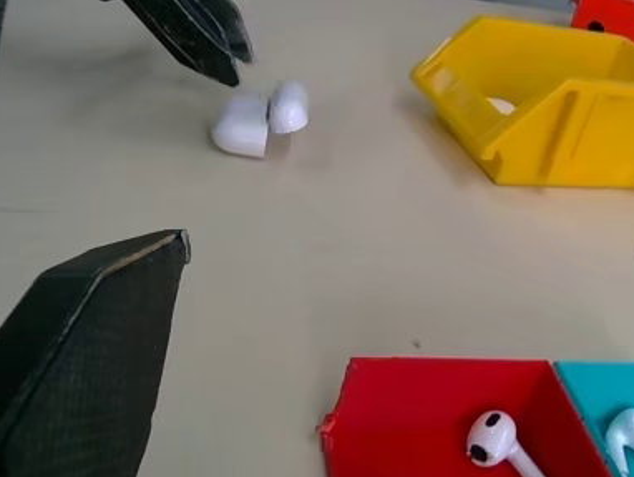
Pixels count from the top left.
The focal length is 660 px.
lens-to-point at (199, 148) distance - 394mm
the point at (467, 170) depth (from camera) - 445mm
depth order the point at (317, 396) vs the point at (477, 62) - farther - the point at (477, 62)
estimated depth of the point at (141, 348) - 85mm
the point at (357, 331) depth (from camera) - 294mm
